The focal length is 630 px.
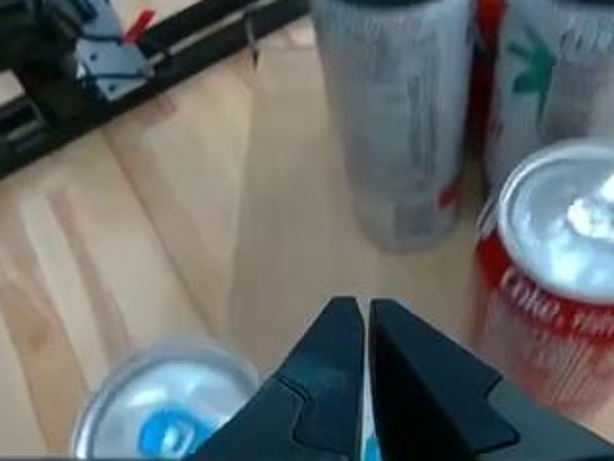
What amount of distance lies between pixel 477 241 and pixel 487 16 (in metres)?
0.108

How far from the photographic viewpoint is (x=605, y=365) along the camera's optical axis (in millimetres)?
191

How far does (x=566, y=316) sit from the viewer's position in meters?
0.175

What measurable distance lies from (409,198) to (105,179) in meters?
0.376

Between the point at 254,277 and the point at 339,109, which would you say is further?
the point at 254,277

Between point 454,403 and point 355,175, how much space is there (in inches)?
8.53

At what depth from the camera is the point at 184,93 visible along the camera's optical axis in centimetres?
61.5

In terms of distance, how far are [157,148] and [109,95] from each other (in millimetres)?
75

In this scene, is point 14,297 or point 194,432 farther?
point 14,297

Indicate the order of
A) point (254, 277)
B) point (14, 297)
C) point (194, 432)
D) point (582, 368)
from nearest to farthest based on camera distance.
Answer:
1. point (194, 432)
2. point (582, 368)
3. point (254, 277)
4. point (14, 297)

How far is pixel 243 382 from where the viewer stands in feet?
0.537

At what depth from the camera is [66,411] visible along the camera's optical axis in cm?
46.6

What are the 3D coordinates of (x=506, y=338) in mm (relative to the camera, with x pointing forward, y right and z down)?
(198, 63, 34)

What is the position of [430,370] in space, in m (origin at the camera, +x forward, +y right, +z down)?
(0.077, 0.015, 0.017)

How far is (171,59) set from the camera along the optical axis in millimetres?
621

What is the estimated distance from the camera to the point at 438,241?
0.319m

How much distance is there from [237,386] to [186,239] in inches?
14.72

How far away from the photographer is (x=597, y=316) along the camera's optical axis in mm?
171

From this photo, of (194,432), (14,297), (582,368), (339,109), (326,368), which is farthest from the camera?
(14,297)

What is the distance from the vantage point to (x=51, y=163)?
23.51 inches

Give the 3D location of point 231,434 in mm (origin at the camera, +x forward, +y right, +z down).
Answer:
(63, -7, 20)

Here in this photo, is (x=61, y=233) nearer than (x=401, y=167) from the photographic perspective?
No

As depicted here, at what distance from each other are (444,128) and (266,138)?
153 mm
